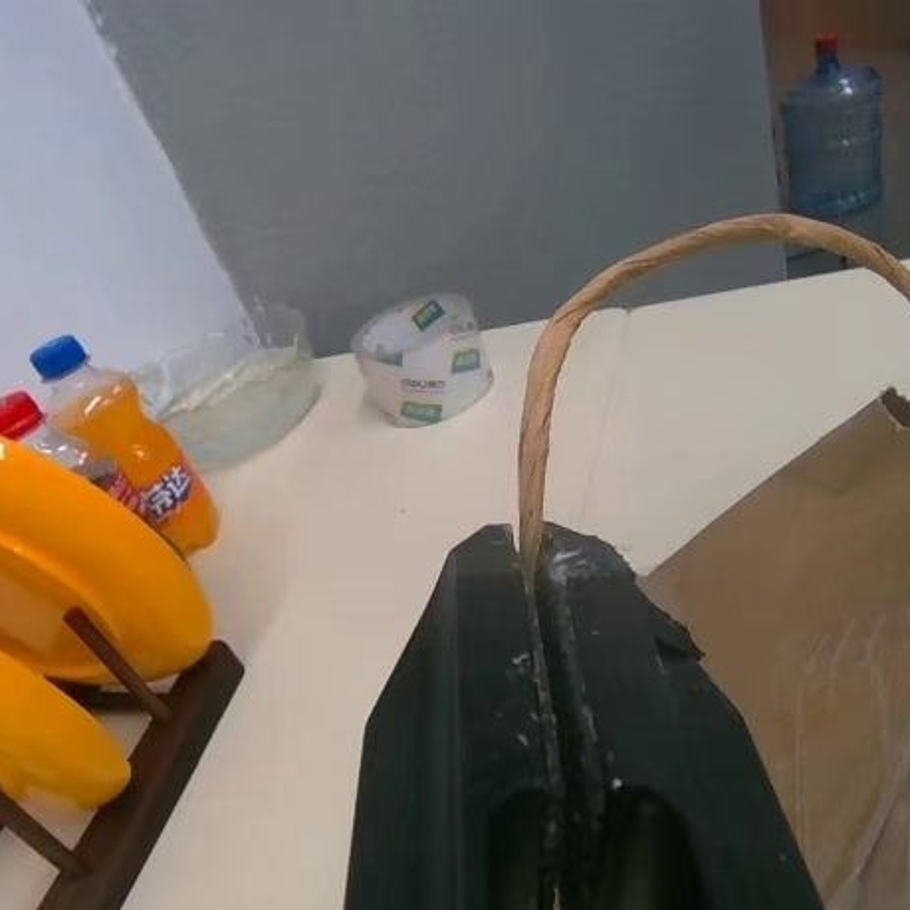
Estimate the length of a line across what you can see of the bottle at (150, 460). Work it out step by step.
True size ≈ 15.5 cm
Opposite edges: (38, 348), (217, 527)
Size in pixels = √((217 − 38)² + (527 − 348)²) = 253 px
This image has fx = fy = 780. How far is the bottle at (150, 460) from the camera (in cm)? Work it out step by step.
Distance = focal length × true size ÷ size in pixels = 780 × 15.5 ÷ 253 = 47.8 cm
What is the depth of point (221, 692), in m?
0.390
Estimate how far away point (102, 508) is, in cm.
31.0
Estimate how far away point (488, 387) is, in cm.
55.9
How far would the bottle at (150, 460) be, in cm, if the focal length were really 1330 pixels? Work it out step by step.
Distance = focal length × true size ÷ size in pixels = 1330 × 15.5 ÷ 253 = 81.5 cm
